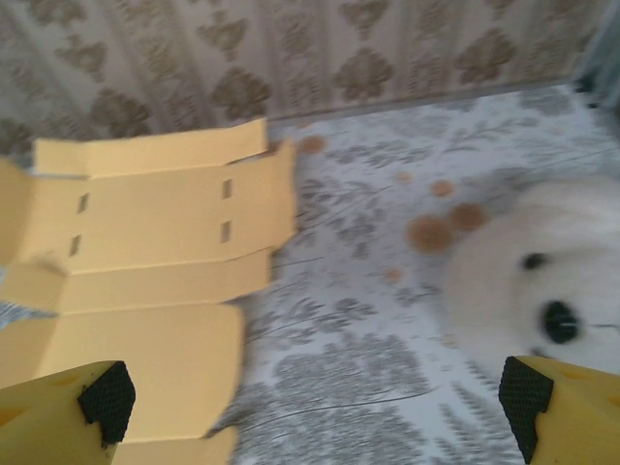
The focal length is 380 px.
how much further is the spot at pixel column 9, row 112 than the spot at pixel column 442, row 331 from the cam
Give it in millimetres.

129

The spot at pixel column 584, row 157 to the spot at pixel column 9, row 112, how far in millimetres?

607

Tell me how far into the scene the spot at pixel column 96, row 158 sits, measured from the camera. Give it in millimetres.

380

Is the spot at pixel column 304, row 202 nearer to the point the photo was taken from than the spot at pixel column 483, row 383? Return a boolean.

False

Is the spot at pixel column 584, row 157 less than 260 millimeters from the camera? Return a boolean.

False

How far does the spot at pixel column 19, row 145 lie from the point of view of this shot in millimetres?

448

